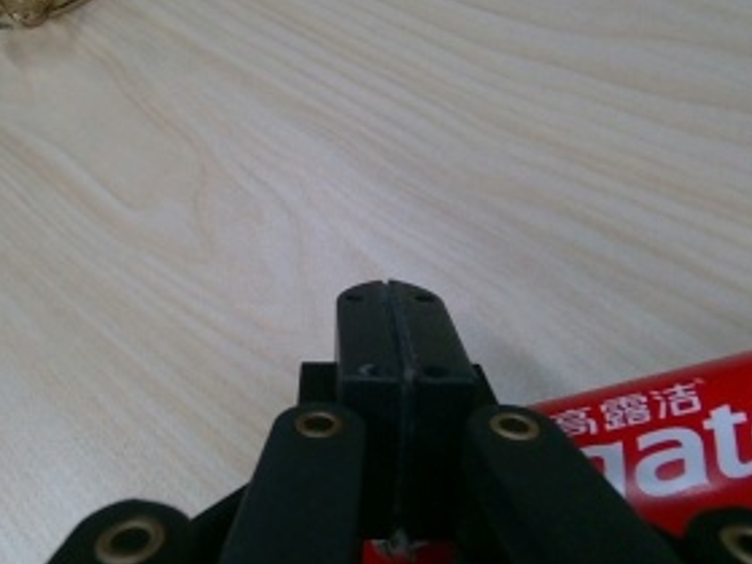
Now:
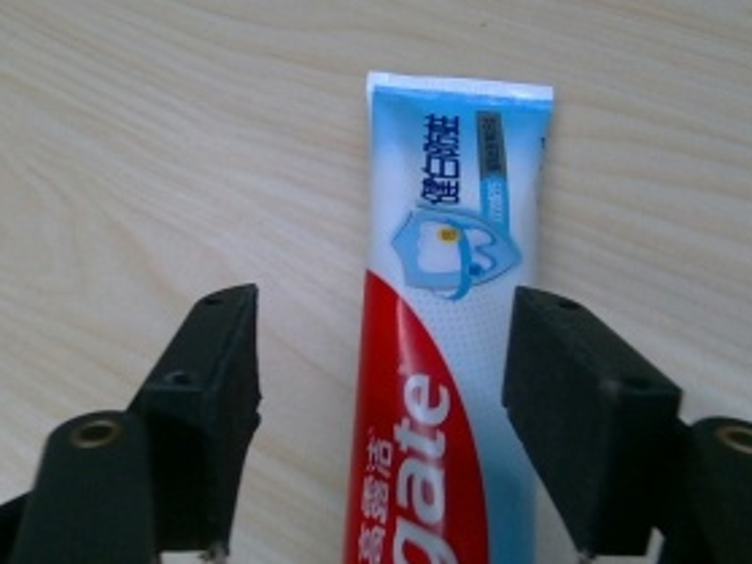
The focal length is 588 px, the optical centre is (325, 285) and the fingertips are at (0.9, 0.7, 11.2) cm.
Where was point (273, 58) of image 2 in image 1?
[555, 65]
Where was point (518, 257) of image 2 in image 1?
out of view
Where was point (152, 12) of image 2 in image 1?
out of view
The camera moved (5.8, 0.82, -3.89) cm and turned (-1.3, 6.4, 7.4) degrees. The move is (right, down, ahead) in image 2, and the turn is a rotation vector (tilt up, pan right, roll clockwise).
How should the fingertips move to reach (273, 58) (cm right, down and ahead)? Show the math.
Same point in image 1: (555, 65)
Lens distortion: small
With the camera's turn undone = (555, 65) rotated by (1.3, -6.4, -7.4) degrees = (454, 34)
Disparity in x = 454 - 273 = 181 px
Pixels from centre = 454 - 325 = 129 px
Depth = (focal length * move right - pixels from centre * move ahead) / disparity = (588 * 5.8 - 129 * (-3.89)) / 181 = (3410.4 - (-501.81)) / 181 = 3912.21 / 181 = 21.6 cm
Right of the camera = (x - centre x) * depth / focal length = (273 - 325) * 21.6 / 588 = -1.9 cm
Down from the camera = (y - centre y) * depth / focal length = (58 - 285) * 21.6 / 588 = -8.3 cm
From the fingertips = (right, down, depth) - fingertips = (-1.9, -8.3, 21.6) - (0.9, 0.7, 11.2) = (-2.8, -9.0, 10.4) cm
Would closing now pinch that exact spot? no
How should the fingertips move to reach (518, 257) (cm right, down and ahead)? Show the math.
Same point in image 1: out of view, so can't triangulate
Depth by eye ≈ 14.4 cm
Right of the camera = (x - centre x) * depth / focal length = (518 - 325) * 14.4 / 588 = 4.7 cm
Down from the camera = (y - centre y) * depth / focal length = (257 - 285) * 14.4 / 588 = -0.7 cm
From the fingertips = (right, down, depth) - fingertips = (4.7, -0.7, 14.4) - (0.9, 0.7, 11.2) = (3.8, -1.4, 3.2) cm
Would closing now pinch that exact spot? no
